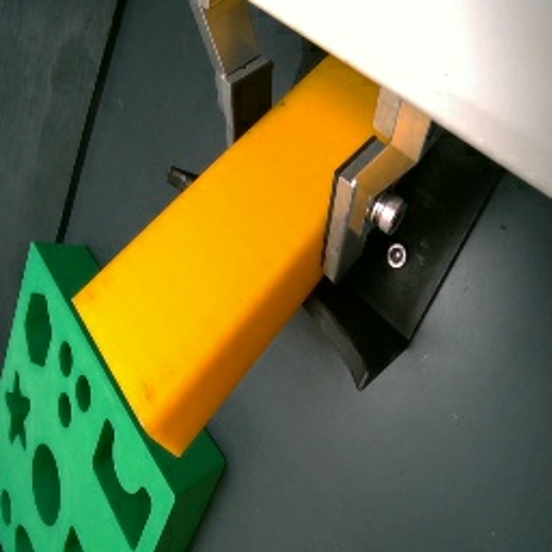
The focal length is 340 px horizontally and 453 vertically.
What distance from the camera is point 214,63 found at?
140 millimetres

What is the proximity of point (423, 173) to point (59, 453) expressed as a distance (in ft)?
1.032

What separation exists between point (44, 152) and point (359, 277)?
0.328m

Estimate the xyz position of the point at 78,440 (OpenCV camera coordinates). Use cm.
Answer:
(-15.0, 9.6, 26.3)

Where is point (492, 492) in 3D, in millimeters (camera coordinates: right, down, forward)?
(106, 76, 159)

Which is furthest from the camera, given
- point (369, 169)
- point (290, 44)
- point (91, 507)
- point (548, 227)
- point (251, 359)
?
point (91, 507)

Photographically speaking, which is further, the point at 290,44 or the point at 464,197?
the point at 290,44

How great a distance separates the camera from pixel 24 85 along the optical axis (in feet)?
1.031

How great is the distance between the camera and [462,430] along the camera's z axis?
16.5cm

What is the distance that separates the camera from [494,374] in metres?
0.158

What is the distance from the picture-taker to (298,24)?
0.087 metres

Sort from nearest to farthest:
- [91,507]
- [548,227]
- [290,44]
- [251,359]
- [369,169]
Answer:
[369,169] < [251,359] < [548,227] < [290,44] < [91,507]

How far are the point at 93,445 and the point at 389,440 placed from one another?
21.1 centimetres

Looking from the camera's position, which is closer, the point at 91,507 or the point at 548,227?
the point at 548,227

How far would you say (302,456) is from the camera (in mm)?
213

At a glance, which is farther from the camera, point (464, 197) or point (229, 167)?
point (464, 197)

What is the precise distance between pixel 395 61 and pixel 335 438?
169 millimetres

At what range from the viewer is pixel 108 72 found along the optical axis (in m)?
0.327

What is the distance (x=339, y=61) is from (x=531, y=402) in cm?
14.6

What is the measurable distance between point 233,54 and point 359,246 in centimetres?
7.7

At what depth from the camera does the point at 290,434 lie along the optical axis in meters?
0.218

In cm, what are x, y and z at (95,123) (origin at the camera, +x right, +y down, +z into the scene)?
(-17.6, -11.7, 33.9)

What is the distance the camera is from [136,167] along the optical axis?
30.3cm
